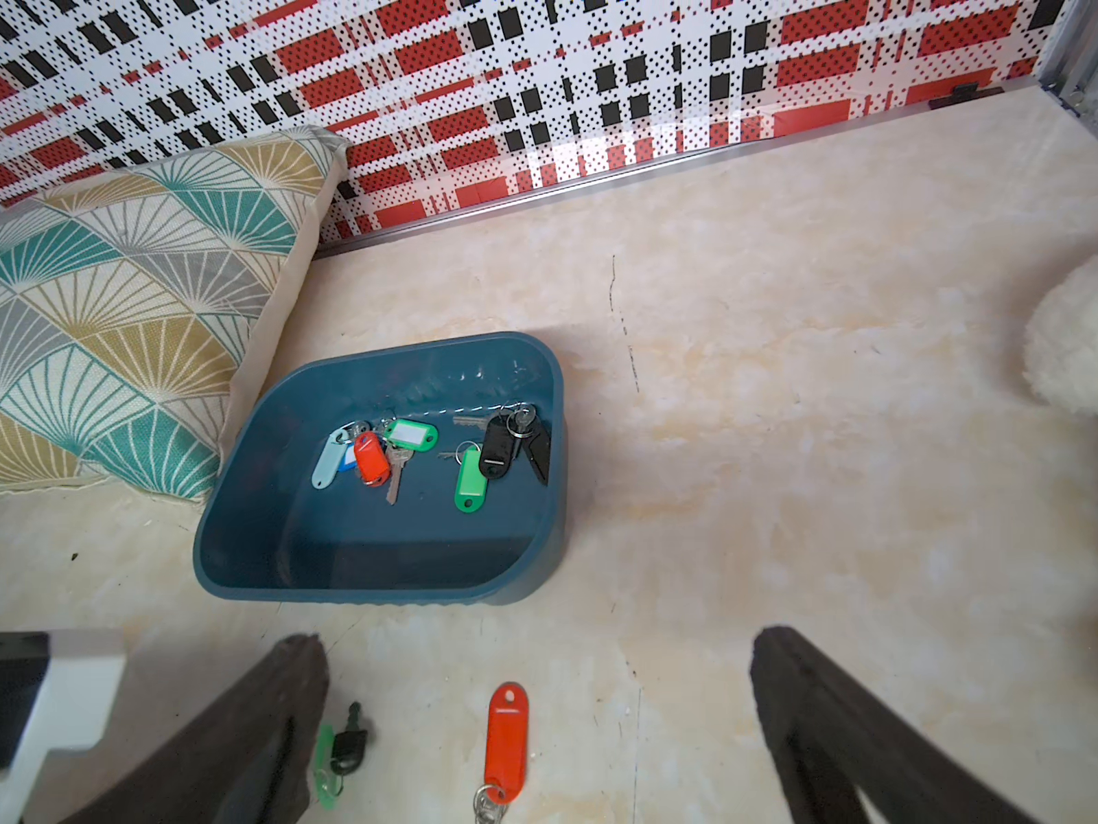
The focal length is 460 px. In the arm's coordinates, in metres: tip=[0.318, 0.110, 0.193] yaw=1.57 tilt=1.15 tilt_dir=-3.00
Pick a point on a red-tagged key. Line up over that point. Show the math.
Red-tagged key: at (372, 461)
Where the gripper would land: (639, 745)
Error right in the image ≈ -0.186 m
Error up in the image ≈ 0.174 m
Image right, in the arm's axes = (cos(yaw), sin(yaw)) = (cos(1.57), sin(1.57)) = (0.001, 1.000)
Image up, in the arm's axes = (-sin(yaw), cos(yaw)) = (-1.000, 0.001)
Move = error right * image right + error up * image up = -0.186 * (0.001, 1.000) + 0.174 * (-1.000, 0.001) = (-0.174, -0.186) m
New position = tip + move = (0.318, 0.110) + (-0.174, -0.186) = (0.144, -0.076) m
Length of the move = sqrt((-0.174)^2 + (-0.186)^2) = 0.255 m
Lined up before the move (within 0.02 m)? 0.255 >= 0.02, so no
